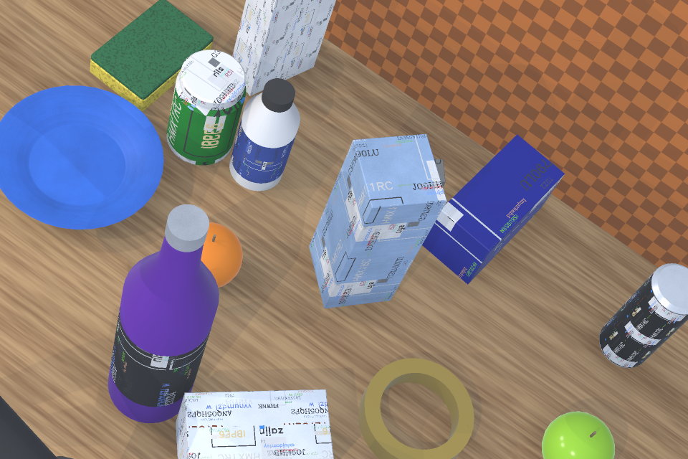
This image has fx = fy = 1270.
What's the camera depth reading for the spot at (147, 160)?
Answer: 1.26 meters
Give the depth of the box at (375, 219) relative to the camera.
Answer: 1.10 meters
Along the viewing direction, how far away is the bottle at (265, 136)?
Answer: 1.21 meters
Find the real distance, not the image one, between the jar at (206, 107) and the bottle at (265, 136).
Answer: 0.06 meters
